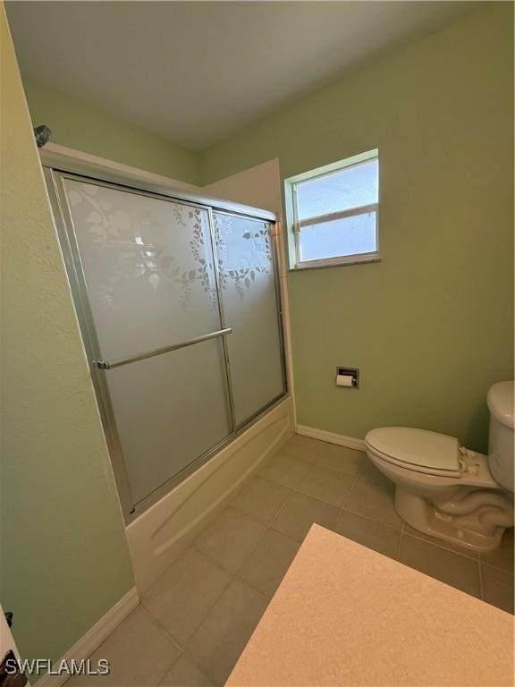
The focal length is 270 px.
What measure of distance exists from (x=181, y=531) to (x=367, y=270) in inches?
70.4

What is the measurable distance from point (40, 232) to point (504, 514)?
2.13 m

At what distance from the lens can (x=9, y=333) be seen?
0.76 m

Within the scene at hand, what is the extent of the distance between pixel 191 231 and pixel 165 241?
0.18 metres

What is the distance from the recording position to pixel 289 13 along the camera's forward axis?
3.70ft

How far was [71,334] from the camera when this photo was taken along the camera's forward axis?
0.89m

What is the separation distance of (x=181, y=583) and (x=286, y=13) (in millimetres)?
2505

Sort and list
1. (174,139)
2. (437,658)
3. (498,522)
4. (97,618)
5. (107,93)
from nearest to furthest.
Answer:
(437,658) < (97,618) < (498,522) < (107,93) < (174,139)

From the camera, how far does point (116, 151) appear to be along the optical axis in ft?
5.48

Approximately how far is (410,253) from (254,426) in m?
1.43

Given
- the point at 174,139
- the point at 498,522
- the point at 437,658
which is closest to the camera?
the point at 437,658

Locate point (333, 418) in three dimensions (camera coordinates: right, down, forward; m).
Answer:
(0.59, 0.57, 2.06)

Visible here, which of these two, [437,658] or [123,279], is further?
[123,279]

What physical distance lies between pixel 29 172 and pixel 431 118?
1756 millimetres

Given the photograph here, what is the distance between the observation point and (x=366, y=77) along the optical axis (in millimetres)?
1460

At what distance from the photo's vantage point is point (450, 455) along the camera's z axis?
1283 millimetres

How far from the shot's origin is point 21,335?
0.78 meters

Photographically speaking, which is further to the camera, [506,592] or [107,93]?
[107,93]

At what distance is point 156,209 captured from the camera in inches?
47.4

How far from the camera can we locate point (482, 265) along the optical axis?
1.37m

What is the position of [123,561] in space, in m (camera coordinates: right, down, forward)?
(-0.54, 0.87, 1.08)

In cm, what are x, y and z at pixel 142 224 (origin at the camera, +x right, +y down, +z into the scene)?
(-49, -51, 115)

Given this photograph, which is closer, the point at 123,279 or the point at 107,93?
the point at 123,279
